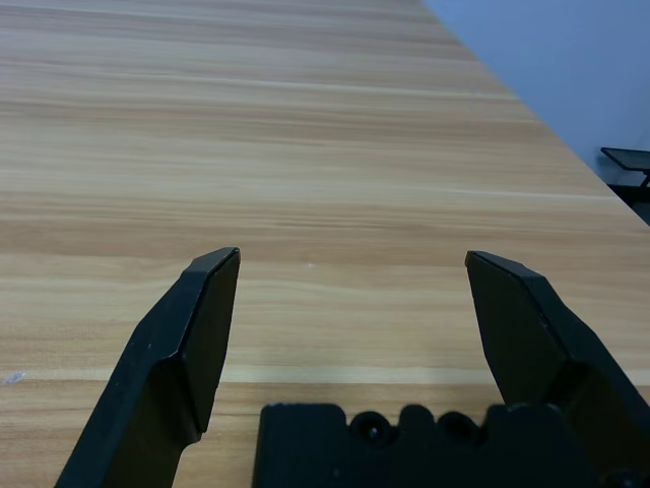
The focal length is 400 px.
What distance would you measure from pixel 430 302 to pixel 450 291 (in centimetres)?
1.7

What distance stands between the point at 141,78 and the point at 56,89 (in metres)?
0.08

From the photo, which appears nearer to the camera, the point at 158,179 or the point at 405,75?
the point at 158,179

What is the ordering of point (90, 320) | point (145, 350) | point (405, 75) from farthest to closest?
point (405, 75) > point (90, 320) > point (145, 350)

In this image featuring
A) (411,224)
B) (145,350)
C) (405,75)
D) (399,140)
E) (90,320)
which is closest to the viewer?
(145,350)

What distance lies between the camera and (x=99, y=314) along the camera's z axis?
0.680 feet

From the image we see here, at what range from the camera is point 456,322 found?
0.22m

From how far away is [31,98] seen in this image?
1.232 ft

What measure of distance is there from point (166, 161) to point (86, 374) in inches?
7.04

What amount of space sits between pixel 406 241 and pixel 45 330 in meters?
0.21

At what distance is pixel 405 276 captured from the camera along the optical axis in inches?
9.52

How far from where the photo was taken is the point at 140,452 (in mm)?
72

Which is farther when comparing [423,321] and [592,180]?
[592,180]

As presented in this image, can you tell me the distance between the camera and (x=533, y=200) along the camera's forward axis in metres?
0.30

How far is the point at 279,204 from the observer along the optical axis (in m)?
0.28

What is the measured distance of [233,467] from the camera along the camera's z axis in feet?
0.53

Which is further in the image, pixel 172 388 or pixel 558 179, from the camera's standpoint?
pixel 558 179

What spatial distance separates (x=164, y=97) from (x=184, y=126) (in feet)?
0.21

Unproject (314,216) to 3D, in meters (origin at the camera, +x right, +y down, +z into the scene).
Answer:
(-0.004, -0.019, 0.275)

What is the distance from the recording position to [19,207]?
10.77 inches

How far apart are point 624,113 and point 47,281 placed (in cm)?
115.7

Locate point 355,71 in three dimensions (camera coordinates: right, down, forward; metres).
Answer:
(0.040, -0.194, 0.449)

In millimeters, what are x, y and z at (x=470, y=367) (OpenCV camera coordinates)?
(75, 62, 200)
